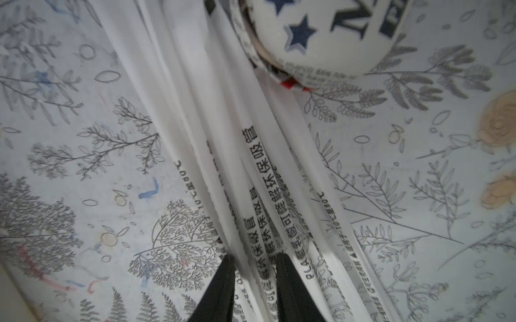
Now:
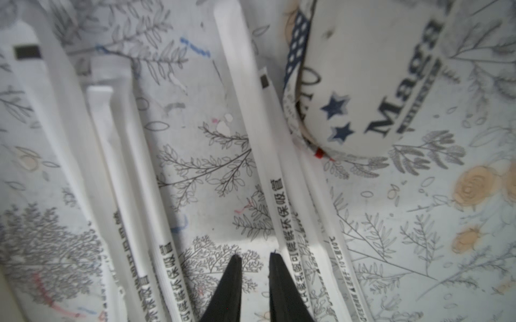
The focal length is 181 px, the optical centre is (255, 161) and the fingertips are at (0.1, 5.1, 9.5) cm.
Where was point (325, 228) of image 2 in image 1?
[312, 183]
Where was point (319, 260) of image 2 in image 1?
[310, 223]
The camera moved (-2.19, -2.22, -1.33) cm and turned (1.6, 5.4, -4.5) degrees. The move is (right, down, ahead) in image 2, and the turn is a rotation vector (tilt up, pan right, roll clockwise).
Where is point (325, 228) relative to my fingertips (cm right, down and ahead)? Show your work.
In image 1: (312, 183)
Lens distortion: small, but non-square pixels can throw off triangulation
Depth ≈ 10.7 cm
Right of the camera ≈ 4.1 cm
Down from the camera ≈ 3.7 cm
From the fingertips = (right, down, depth) - fingertips = (4.1, 3.7, 10.7) - (0.1, 5.1, 9.5) = (4.0, -1.4, 1.2) cm
Between the fingers? no
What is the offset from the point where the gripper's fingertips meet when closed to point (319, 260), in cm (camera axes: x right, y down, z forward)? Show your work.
In image 1: (310, 223)
Lens distortion: small
Corrected for the turn = (310, 223) rotated by (-1.6, -5.4, 4.5) degrees = (287, 231)
Shift in x = 287 - 319 = -32 px
Pixels from centre = 287 - 255 = 32 px
Depth = (focal length · move right - pixels from centre · move ahead) / shift = (181 · (-2.19) - 32 · (-1.33)) / (-32) = (-396.39 - (-42.56)) / (-32) = -353.83 / (-32) = 11.1 cm
Right of the camera ≈ 3.9 cm
Down from the camera ≈ 5.8 cm
From the fingertips = (right, down, depth) - fingertips = (3.9, 5.8, 11.1) - (0.1, 5.1, 9.5) = (3.8, 0.7, 1.6) cm
Between the fingers? maybe
